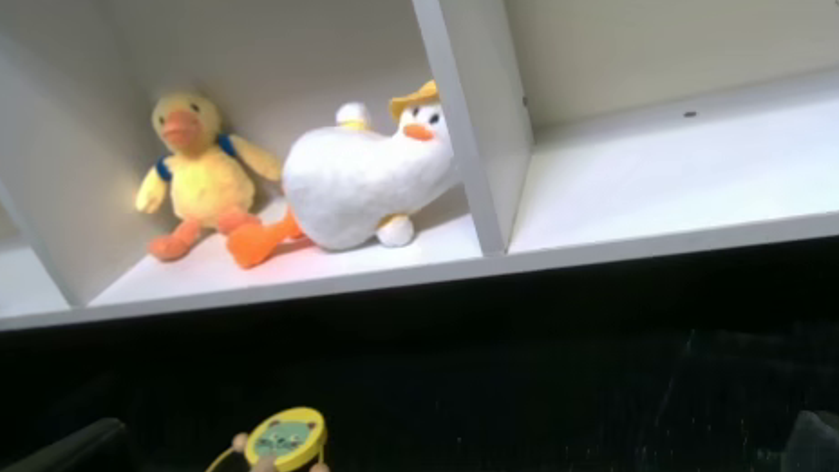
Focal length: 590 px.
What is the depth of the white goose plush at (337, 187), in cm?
36.6
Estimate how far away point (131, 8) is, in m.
0.479
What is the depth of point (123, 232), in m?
0.471
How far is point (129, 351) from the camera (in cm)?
54.6
